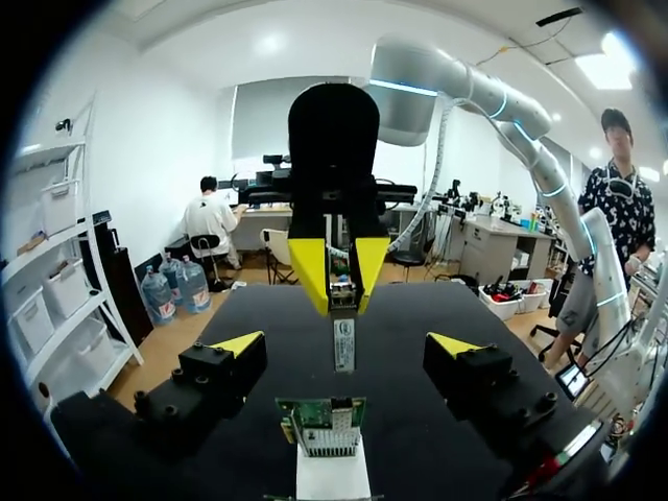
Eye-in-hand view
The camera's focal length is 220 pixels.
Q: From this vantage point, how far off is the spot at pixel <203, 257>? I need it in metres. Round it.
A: Approx. 1.83 metres.
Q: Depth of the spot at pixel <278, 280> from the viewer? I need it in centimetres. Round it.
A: Approx. 217 centimetres.
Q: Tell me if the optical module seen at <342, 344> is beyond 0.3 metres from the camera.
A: No.
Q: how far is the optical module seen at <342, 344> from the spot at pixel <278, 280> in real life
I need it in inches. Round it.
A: Approx. 85 inches.
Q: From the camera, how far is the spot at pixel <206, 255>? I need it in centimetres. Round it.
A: Approx. 180 centimetres.
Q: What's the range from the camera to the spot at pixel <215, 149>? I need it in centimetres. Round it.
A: Approx. 256 centimetres.
